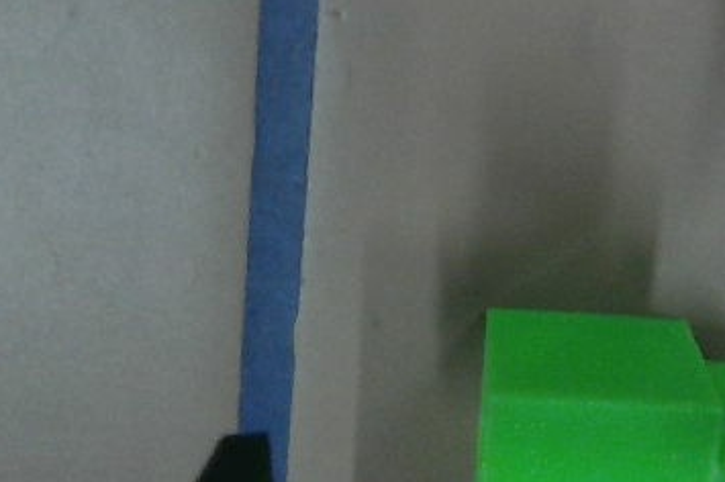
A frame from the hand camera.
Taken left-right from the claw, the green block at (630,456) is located 0.011 m to the right.
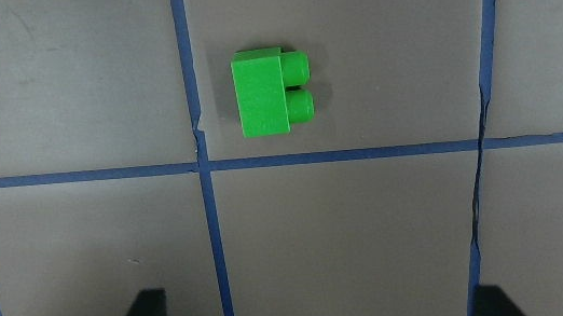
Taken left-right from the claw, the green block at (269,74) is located 0.020 m to the left.
